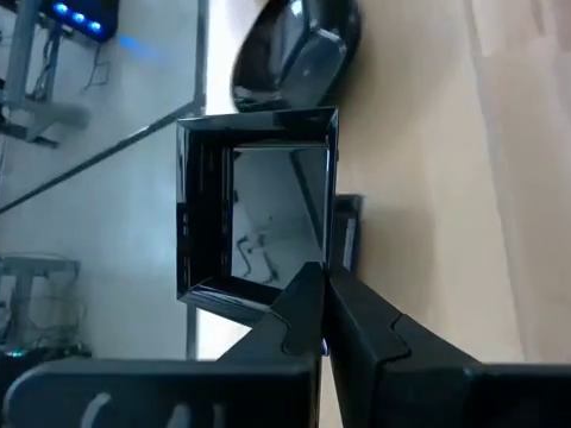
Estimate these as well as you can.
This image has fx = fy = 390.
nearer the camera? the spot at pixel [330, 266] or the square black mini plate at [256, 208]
spot at pixel [330, 266]

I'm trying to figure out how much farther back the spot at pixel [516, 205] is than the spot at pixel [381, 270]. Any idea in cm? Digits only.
10

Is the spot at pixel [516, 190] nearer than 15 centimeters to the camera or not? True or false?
False

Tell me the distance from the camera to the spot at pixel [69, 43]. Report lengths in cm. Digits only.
328

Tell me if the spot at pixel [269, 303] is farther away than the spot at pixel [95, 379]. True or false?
True

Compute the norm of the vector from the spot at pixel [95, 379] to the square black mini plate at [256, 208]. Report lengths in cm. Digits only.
10

